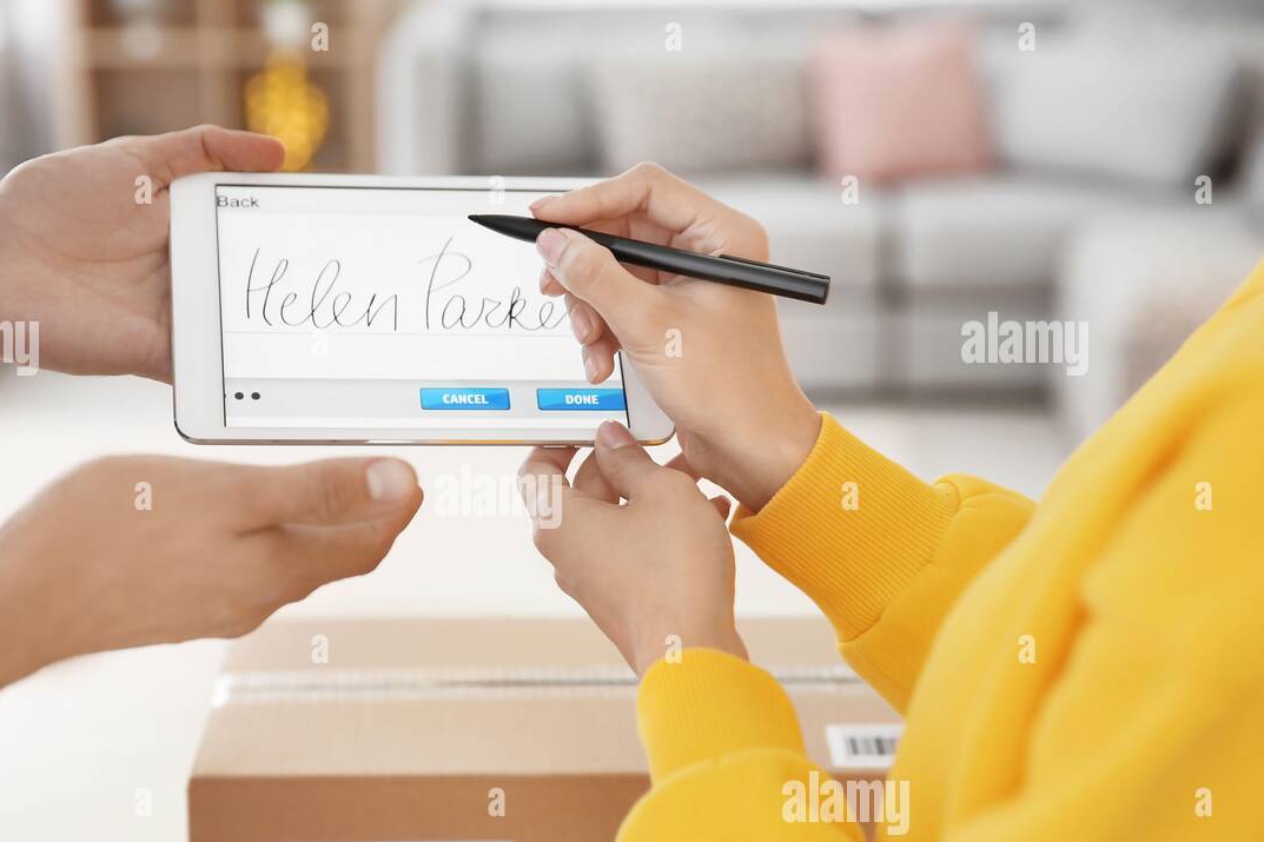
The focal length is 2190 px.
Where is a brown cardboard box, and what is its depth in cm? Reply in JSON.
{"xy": [436, 809], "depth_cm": 93.2}
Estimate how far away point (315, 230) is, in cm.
97.0
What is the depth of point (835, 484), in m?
0.93
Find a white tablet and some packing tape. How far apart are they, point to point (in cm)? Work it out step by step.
White tablet: at (376, 319), depth ≈ 96.9 cm
Packing tape: at (474, 684), depth ≈ 101.6 cm
Gap in the image plane ≈ 17.0 cm
Depth gap = 101.6 - 96.9 = 4.7 cm
Total distance = √(gap in the image plane² + depth gap²) = √(17.0² + 4.7²) = 17.6 cm
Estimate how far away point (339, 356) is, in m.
0.97
